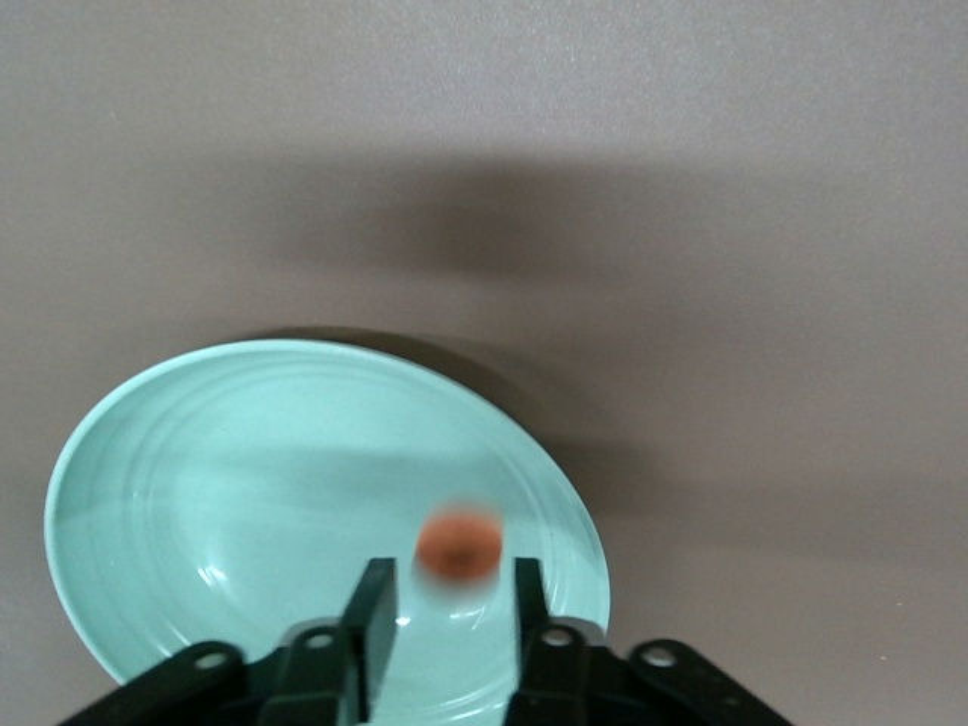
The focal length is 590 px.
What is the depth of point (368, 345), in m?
0.195
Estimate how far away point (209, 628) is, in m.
0.237
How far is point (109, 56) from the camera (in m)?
0.164
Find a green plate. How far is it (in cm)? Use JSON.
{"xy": [227, 495], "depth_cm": 21.4}
